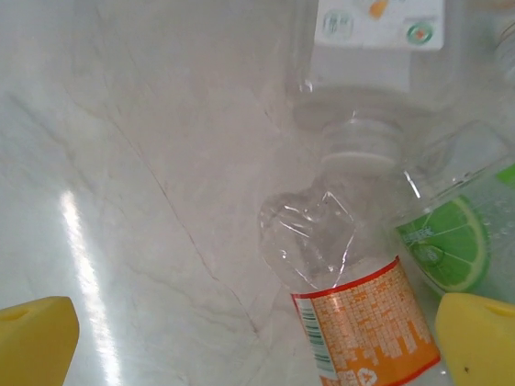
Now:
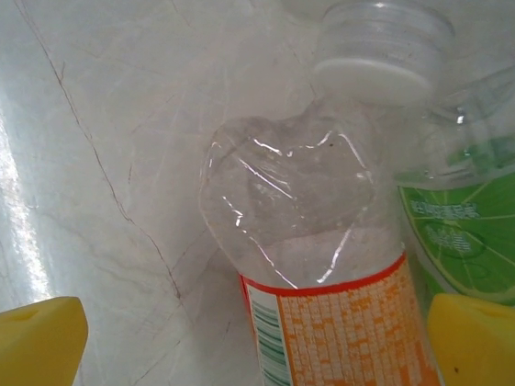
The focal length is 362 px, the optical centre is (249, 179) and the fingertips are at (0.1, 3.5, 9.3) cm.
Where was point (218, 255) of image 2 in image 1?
[280, 297]
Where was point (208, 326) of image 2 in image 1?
[280, 353]
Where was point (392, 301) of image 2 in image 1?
[382, 293]
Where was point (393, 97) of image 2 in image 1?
[372, 171]
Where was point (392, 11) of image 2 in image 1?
[360, 123]
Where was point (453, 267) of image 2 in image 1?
[435, 273]
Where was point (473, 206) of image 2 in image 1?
[428, 228]
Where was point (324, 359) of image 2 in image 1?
[345, 335]
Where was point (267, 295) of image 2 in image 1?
[305, 300]
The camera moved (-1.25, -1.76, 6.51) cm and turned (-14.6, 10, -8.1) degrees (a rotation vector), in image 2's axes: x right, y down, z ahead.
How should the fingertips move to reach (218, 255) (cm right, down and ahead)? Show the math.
Match in image 1: (280, 297)
Lens distortion: small
With the camera's turn undone = (280, 297) rotated by (14.6, -10, 8.1) degrees = (207, 200)
Shift in y = 200 - 255 = -55 px
Pixels from centre = 200 - 179 = 21 px
Depth = (focal length * move down - pixels from centre * move ahead) / shift = (362 * (-1.76) - 21 * 6.51) / (-55) = (-637.12 - 136.71) / (-55) = -773.83 / (-55) = 14.1 cm
Right of the camera = (x - centre x) * depth / focal length = (218 - 249) * 14.1 / 362 = -1.2 cm
Down from the camera = (y - centre y) * depth / focal length = (255 - 179) * 14.1 / 362 = 3.0 cm
From the fingertips = (right, down, depth) - fingertips = (-1.2, 3.0, 14.1) - (0.1, 3.5, 9.3) = (-1.3, -0.5, 4.8) cm
Is that point where the fingertips would close? no
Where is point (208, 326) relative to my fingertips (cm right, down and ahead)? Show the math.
Match in image 1: (280, 353)
Lens distortion: small
With the camera's turn undone = (280, 353) rotated by (14.6, -10, 8.1) degrees = (200, 249)
Shift in y = 249 - 326 = -77 px
Pixels from centre = 249 - 179 = 70 px
Depth = (focal length * move down - pixels from centre * move ahead) / shift = (362 * (-1.76) - 70 * 6.51) / (-77) = (-637.12 - 455.7) / (-77) = -1092.82 / (-77) = 14.2 cm
Right of the camera = (x - centre x) * depth / focal length = (208 - 249) * 14.2 / 362 = -1.6 cm
Down from the camera = (y - centre y) * depth / focal length = (326 - 179) * 14.2 / 362 = 5.8 cm
From the fingertips = (right, down, depth) - fingertips = (-1.6, 5.8, 14.2) - (0.1, 3.5, 9.3) = (-1.7, 2.3, 4.9) cm
Is that point where the fingertips would close? no
